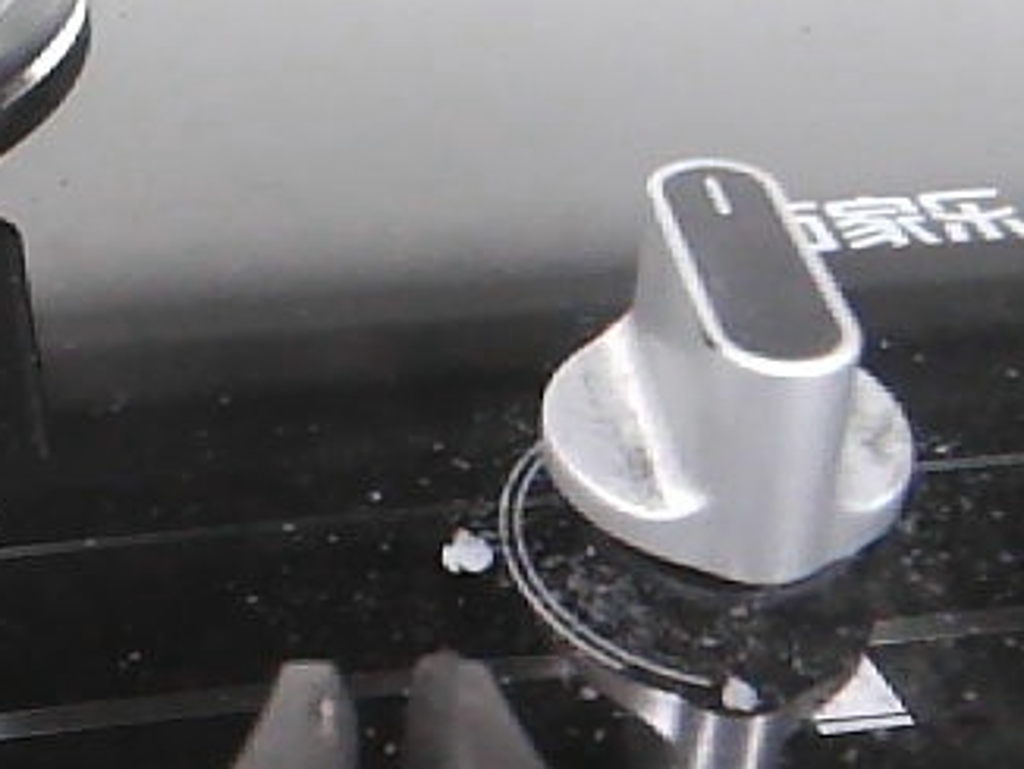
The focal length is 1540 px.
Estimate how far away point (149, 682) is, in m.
0.18
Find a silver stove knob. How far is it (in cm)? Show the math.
Location: (720, 431)
Endpoints: (668, 560), (818, 256)
Size in pixels = √((818 − 668)² + (560 − 256)²) = 339 px
Actual size ≈ 3.7 cm
Distance = focal length × actual size ÷ size in pixels = 1540 × 3.7 ÷ 339 = 16.8 cm
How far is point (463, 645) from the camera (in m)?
0.18
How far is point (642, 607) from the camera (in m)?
0.18
